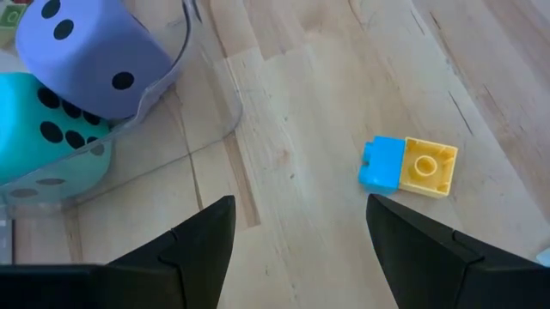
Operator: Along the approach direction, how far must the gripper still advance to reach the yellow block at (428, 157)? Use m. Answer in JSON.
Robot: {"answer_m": 0.070}
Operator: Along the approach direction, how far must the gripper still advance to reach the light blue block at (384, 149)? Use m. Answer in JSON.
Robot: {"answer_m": 0.071}
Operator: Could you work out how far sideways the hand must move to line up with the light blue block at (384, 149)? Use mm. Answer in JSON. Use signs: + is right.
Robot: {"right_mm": 57}
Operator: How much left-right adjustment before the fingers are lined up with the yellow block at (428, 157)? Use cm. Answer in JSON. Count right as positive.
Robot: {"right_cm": 8.6}
